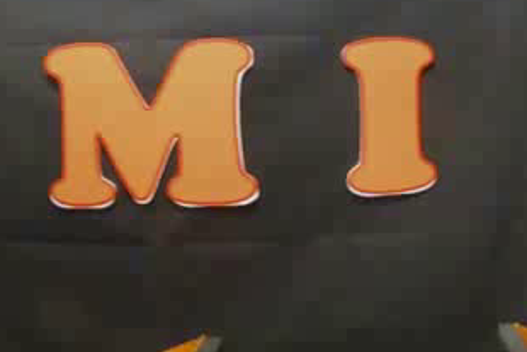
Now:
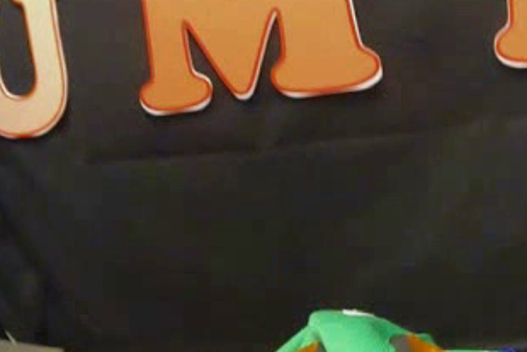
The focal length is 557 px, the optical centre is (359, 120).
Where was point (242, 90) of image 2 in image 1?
[141, 197]
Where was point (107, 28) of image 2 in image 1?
[27, 126]
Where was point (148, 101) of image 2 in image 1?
[57, 195]
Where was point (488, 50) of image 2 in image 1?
[343, 181]
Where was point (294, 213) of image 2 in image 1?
[177, 299]
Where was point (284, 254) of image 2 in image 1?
[166, 332]
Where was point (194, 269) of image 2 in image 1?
[83, 342]
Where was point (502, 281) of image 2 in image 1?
out of view
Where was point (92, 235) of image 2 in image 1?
out of view
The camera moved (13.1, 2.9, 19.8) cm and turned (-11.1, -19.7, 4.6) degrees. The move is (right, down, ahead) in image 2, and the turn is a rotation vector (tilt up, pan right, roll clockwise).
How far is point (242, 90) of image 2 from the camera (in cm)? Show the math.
Same point in image 1: (141, 197)
Lens distortion: too large to triangulate
Estimated depth ≈ 80.7 cm
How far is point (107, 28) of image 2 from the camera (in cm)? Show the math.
Same point in image 1: (27, 126)
Lens distortion: too large to triangulate
Estimated depth ≈ 83.9 cm
